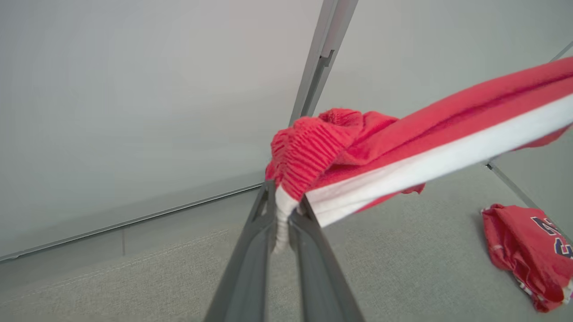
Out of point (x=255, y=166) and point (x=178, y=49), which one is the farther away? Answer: point (x=255, y=166)
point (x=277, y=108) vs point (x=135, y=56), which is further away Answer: point (x=277, y=108)
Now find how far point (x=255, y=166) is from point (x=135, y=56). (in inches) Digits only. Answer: 13.4
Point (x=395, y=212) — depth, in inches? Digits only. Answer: 14.8
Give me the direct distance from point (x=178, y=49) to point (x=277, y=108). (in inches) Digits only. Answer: 7.9
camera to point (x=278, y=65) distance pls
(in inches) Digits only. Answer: 14.5
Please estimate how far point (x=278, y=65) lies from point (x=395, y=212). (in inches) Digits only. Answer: 12.7
